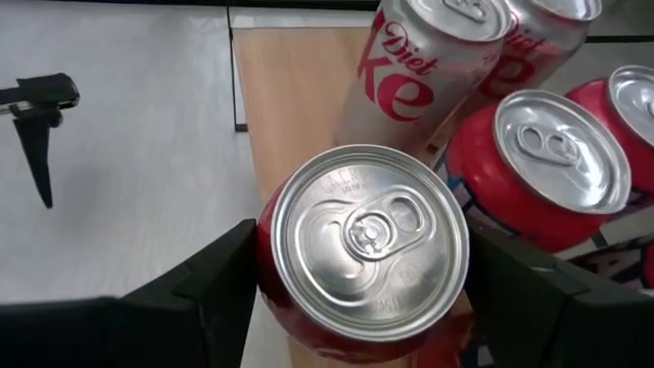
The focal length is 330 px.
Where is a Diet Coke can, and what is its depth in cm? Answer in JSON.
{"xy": [432, 47], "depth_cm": 15.6}
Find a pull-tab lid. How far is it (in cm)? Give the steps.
Pixel: (562, 151)
Opposite edges: (505, 98), (622, 208)
Size in pixels = sqrt((622 - 505)**2 + (208 - 98)**2) = 161 px
Physical size ~ 5.6 cm
Distance = focal length * physical size / size in pixels = 330 * 5.6 / 161 = 11.5 cm
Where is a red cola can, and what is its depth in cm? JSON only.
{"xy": [616, 97], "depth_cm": 14.0}
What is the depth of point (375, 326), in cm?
7.9
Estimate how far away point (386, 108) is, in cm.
19.6
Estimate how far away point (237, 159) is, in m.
0.399
